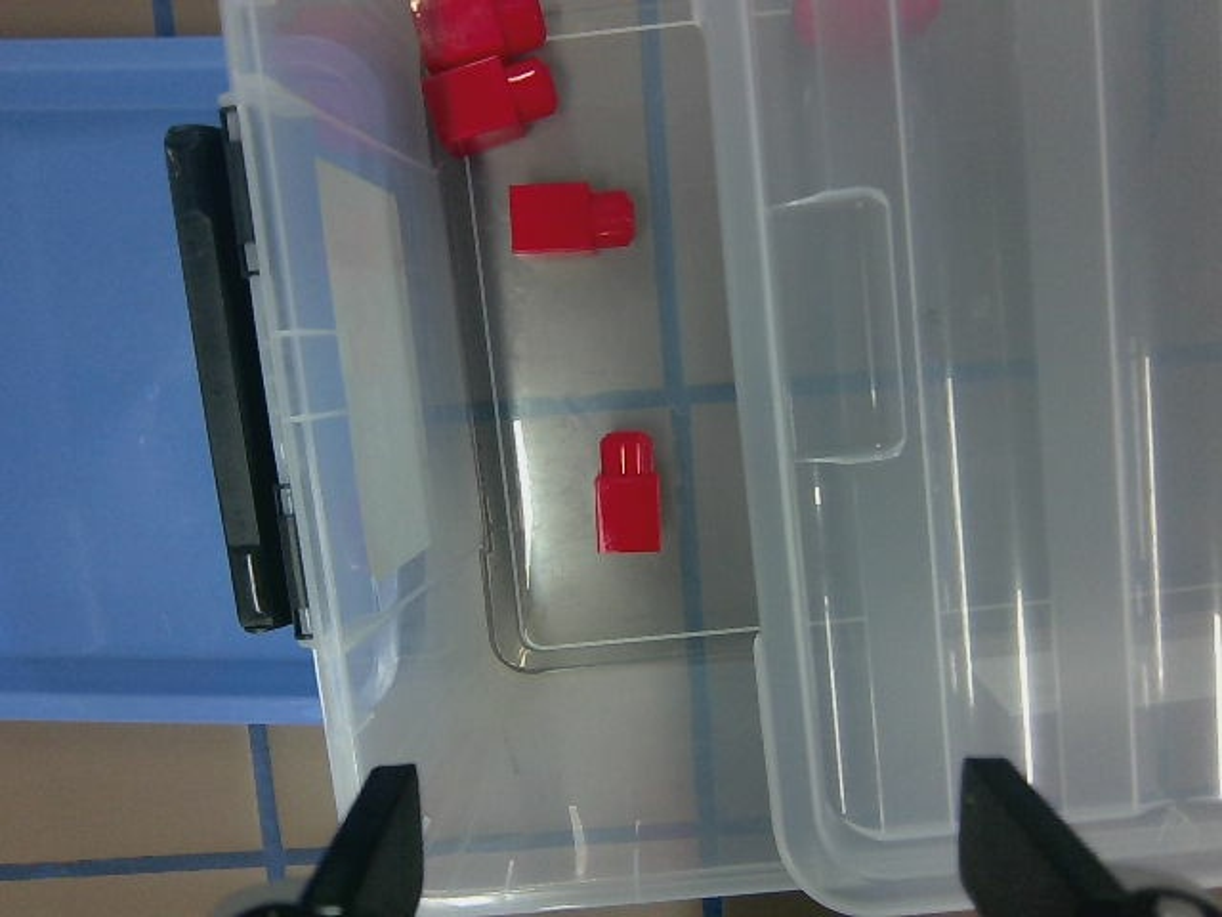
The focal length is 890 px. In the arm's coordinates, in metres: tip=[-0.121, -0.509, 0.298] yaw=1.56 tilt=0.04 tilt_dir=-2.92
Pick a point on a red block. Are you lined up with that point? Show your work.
Red block: pixel (625, 488)
Spot straight below the gripper: (651, 538)
Offset right in the image ≈ -0.012 m
Offset up in the image ≈ 0.025 m
Image right, in the arm's axes = (cos(yaw), sin(yaw)) = (cos(1.56), sin(1.56)) = (0.011, 1.000)
Image up, in the arm's axes = (-sin(yaw), cos(yaw)) = (-1.000, 0.011)
Move = offset right × image right + offset up × image up = -0.012 × (0.011, 1.000) + 0.025 × (-1.000, 0.011) = (-0.025, -0.012) m
Target = tip + move = (-0.121, -0.509) + (-0.025, -0.012) = (-0.146, -0.521) m
Length of the move = √((-0.025)² + (-0.012)²) = 0.028 m
Lined up (within 0.02 m)? 0.028 ≥ 0.02, so no
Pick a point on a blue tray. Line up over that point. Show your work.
Blue tray: pixel (121, 629)
Spot straight below the gripper: (651, 538)
Offset right in the image ≈ -0.284 m
Offset up in the image ≈ -0.052 m
Image right, in the arm's axes = (cos(yaw), sin(yaw)) = (cos(1.56), sin(1.56)) = (0.011, 1.000)
Image up, in the arm's axes = (-sin(yaw), cos(yaw)) = (-1.000, 0.011)
Move = offset right × image right + offset up × image up = -0.284 × (0.011, 1.000) + (-0.052) × (-1.000, 0.011) = (0.049, -0.285) m
Target = tip + move = (-0.121, -0.509) + (0.049, -0.285) = (-0.072, -0.794) m
Length of the move = √(0.049² + (-0.285)²) = 0.289 m
Already lined up (within 0.02 m)? 0.289 ≥ 0.02, so no
